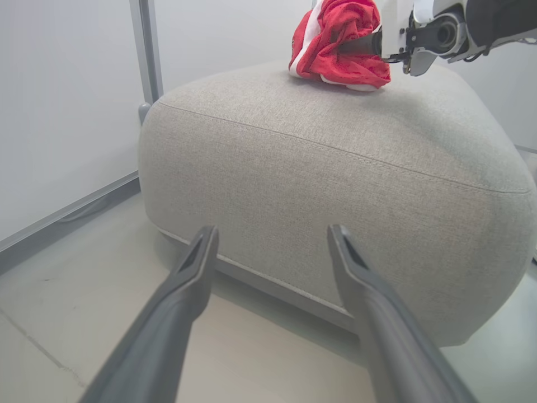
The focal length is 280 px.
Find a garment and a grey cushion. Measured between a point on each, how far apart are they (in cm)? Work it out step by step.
Garment: at (340, 20), depth ≈ 36.0 cm
Grey cushion: at (281, 155), depth ≈ 32.2 cm
Offset across the image ≈ 20.3 cm
Depth offset = 36.0 - 32.2 = 3.8 cm
Total distance = √(offset across the image² + depth offset²) = √(20.3² + 3.8²) = 20.7 cm
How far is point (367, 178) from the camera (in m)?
0.29
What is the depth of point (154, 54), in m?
0.67
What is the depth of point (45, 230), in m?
0.61
